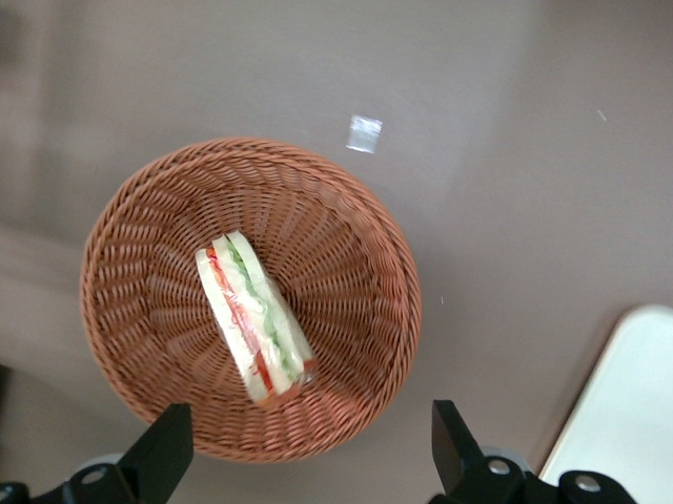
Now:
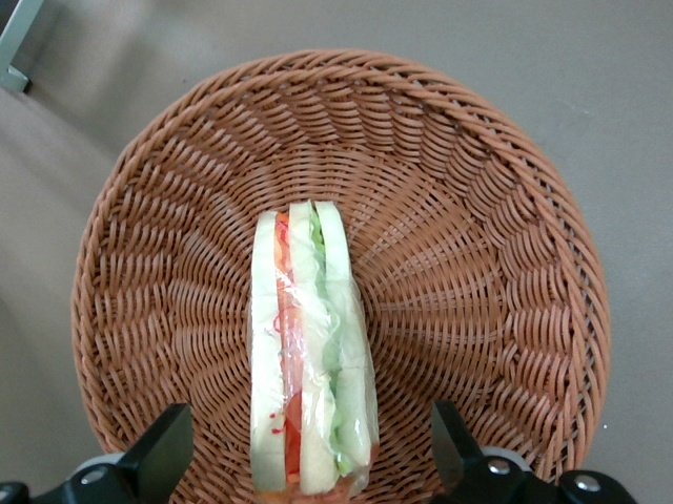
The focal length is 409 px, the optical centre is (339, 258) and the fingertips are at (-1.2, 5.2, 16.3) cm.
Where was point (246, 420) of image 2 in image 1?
[237, 378]
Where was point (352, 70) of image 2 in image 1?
[220, 154]
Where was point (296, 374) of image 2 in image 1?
[254, 342]
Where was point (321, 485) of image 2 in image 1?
[284, 388]
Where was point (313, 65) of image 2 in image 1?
[194, 154]
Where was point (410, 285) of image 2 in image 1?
[304, 262]
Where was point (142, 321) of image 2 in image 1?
[142, 346]
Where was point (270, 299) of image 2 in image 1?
[225, 307]
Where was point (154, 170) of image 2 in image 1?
[111, 250]
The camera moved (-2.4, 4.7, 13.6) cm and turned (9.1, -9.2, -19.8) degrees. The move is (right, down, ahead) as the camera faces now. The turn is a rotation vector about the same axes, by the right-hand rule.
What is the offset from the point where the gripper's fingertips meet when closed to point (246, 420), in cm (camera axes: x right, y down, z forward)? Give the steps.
In image 1: (237, 378)
Lens distortion: small
Without the rotation = (237, 378) rotated by (-9.1, 9.2, 19.8) degrees = (254, 413)
Disparity in x = 254 − 246 = 8 px, too small to triangulate
Estimated depth ≈ 26.7 cm
Right of the camera = (x − centre x) × depth / focal length = (246 − 339) × 26.7 / 409 = -6.1 cm
Down from the camera = (y − centre y) × depth / focal length = (420 − 258) × 26.7 / 409 = 10.6 cm
From the fingertips = (right, down, depth) − fingertips = (-6.1, 10.6, 26.7) − (-1.2, 5.2, 16.3) = (-4.9, 5.4, 10.4) cm
Is that point where the fingertips would close? no
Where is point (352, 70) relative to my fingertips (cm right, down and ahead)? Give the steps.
In image 1: (220, 154)
Lens distortion: small
Without the rotation = (220, 154) rotated by (-9.1, 9.2, 19.8) degrees = (319, 201)
Disparity in y = 201 − 70 = 131 px
Pixels from centre = 201 − 258 = -57 px
Depth = (focal length × move down − pixels from centre × move ahead) / disparity = (409 × 4.7 − (-57) × 13.6) / 131 = (1922.3 − (-775.2)) / 131 = 2697.5 / 131 = 20.6 cm
Right of the camera = (x − centre x) × depth / focal length = (352 − 339) × 20.6 / 409 = 0.7 cm
Down from the camera = (y − centre y) × depth / focal length = (70 − 258) × 20.6 / 409 = -9.5 cm
From the fingertips = (right, down, depth) − fingertips = (0.7, -9.5, 20.6) − (-1.2, 5.2, 16.3) = (1.9, -14.7, 4.3) cm
Is that point where the fingertips would close? no
